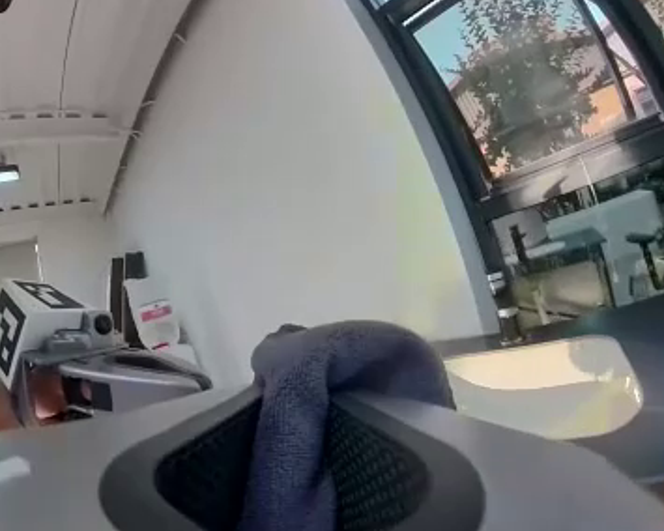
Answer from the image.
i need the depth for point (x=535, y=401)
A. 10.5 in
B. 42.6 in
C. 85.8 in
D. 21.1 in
D.

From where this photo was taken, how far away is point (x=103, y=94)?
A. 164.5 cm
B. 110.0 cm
A.

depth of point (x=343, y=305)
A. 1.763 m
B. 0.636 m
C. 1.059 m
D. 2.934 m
C.

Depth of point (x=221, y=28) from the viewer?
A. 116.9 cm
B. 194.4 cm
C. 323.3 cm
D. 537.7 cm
A.

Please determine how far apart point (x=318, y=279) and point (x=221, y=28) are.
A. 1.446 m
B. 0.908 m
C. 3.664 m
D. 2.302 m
A.

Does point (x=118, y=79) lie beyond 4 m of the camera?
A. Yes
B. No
B.

